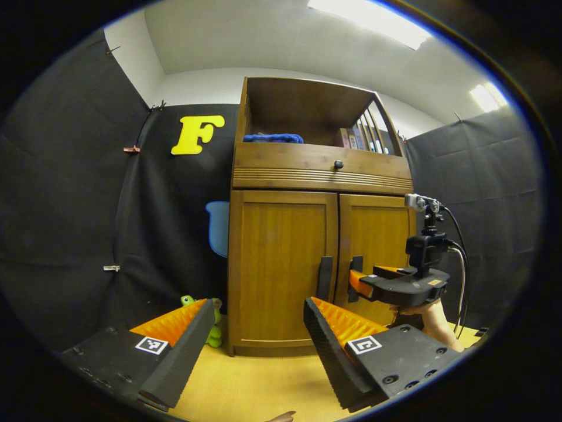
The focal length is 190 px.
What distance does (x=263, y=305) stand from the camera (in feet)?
1.454

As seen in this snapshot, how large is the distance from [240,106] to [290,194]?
430mm

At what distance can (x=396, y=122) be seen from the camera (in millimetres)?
1545

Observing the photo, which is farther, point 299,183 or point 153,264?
point 153,264

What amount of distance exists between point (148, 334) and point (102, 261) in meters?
0.896

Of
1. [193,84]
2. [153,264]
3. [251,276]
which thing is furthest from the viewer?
[193,84]

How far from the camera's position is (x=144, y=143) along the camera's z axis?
855 millimetres

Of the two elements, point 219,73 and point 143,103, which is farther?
point 219,73

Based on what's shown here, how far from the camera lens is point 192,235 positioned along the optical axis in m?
0.868

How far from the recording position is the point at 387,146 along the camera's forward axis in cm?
107.7

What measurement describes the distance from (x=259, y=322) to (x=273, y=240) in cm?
27.0

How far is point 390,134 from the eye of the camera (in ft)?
1.990

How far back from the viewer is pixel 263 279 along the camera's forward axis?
45.2cm

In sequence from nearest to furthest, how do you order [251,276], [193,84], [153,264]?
1. [251,276]
2. [153,264]
3. [193,84]

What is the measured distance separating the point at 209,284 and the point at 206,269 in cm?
9.2

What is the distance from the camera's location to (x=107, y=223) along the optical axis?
0.607 meters

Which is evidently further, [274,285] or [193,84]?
[193,84]

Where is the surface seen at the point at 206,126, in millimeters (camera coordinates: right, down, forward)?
(-441, -590, 975)

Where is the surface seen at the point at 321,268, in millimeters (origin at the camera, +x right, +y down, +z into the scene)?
(107, 164, 452)

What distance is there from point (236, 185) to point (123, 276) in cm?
85.3

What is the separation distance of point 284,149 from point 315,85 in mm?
498

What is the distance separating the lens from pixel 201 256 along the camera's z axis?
34.04 inches

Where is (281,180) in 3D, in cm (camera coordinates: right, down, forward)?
(0.3, -9.0, 48.9)
